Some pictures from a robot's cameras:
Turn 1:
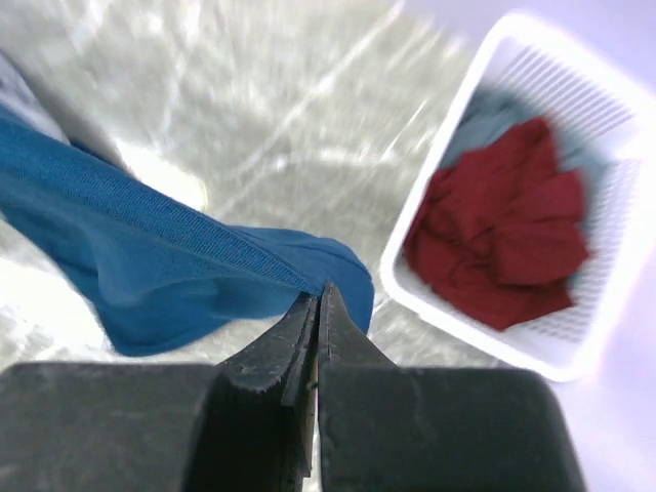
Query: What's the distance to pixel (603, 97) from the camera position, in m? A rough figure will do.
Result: 0.49 meters
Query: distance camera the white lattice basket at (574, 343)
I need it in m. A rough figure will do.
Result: 0.44 meters
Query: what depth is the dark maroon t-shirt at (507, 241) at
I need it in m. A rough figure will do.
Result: 0.47 meters
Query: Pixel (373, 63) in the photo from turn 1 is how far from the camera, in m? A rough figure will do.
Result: 0.53 meters
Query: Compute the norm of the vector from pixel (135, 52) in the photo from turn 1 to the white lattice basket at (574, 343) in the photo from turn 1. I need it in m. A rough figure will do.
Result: 0.61 meters
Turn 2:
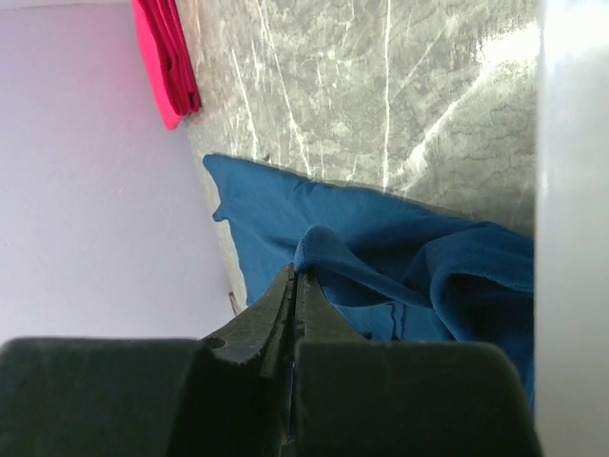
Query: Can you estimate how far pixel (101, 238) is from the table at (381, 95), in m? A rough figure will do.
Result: 0.82 meters
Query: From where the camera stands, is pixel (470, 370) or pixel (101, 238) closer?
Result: pixel (470, 370)
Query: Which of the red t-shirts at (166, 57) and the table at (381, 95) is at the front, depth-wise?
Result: the table
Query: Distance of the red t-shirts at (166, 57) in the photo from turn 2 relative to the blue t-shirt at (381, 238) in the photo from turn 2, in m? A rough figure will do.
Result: 0.52 meters
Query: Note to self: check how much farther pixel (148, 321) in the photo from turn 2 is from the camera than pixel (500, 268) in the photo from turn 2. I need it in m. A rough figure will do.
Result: 0.79 meters
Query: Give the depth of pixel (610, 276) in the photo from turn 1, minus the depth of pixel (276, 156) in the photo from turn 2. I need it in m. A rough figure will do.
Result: 0.06 meters
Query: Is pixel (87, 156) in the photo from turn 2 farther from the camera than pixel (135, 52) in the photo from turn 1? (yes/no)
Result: yes
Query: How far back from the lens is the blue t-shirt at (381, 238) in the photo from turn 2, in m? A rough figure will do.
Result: 0.23 meters
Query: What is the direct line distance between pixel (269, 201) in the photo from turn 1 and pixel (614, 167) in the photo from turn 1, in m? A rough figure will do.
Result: 0.45 meters
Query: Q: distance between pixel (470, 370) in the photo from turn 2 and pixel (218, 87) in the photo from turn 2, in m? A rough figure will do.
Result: 0.52 meters
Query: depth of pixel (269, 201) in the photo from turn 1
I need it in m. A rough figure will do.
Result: 0.50 meters
